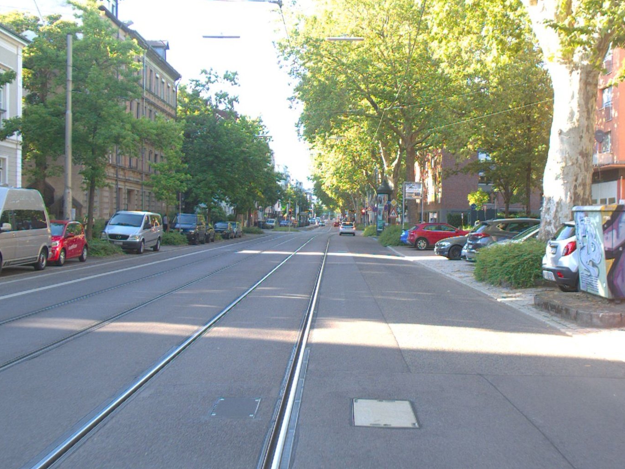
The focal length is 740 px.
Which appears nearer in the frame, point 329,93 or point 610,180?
point 610,180

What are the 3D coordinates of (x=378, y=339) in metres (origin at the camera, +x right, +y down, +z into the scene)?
(0.86, 1.31, 9.67)

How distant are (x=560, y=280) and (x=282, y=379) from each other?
9.76 m

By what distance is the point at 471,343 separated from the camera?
9588 mm

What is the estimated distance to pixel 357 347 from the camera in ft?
29.8

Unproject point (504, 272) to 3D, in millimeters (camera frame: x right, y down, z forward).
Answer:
(4604, 863, 17581)

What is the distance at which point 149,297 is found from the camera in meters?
14.8

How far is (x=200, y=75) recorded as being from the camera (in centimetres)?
6240

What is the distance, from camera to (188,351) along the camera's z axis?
8918 mm

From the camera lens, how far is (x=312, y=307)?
45.1 ft

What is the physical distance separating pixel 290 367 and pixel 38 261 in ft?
57.6

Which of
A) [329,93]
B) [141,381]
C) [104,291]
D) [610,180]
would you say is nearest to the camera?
[141,381]

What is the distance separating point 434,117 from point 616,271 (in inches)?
1363

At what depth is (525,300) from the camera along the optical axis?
15171 millimetres

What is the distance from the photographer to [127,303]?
13771 millimetres

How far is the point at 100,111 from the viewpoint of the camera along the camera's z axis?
3133 cm

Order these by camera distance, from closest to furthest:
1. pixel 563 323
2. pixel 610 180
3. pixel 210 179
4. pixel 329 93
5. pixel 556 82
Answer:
1. pixel 563 323
2. pixel 556 82
3. pixel 610 180
4. pixel 329 93
5. pixel 210 179

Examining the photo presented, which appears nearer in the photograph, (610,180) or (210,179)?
(610,180)

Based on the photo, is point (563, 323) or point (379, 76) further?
point (379, 76)

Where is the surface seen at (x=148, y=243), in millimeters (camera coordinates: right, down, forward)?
(-7889, 398, 36129)

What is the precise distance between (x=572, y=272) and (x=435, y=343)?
6531 millimetres

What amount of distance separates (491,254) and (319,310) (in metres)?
7.84

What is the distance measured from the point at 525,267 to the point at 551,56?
5511mm
